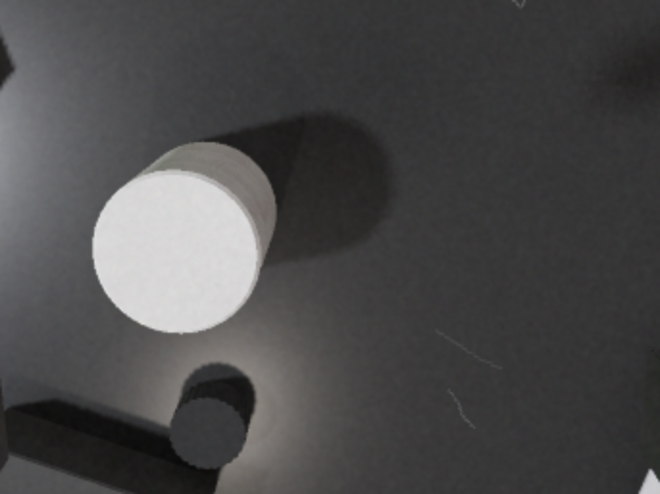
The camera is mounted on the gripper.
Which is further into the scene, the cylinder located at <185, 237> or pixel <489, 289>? Seen from the camera, of the cylinder located at <185, 237> and pixel <489, 289> the further one is pixel <489, 289>.
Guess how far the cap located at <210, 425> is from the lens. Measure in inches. Along the camera's viewing axis, the cap located at <210, 425> is 11.9 in out.
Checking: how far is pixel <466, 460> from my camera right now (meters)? In this image, the depth of pixel <466, 460> is roughly 0.319 m.
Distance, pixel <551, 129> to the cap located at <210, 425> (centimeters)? From pixel <551, 129> to the cap located at <210, 425> it is 15.8 cm.
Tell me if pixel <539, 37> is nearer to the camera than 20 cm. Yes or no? no
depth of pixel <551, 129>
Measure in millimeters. Relative to the camera, pixel <551, 129> sits at a depth of 284 mm.
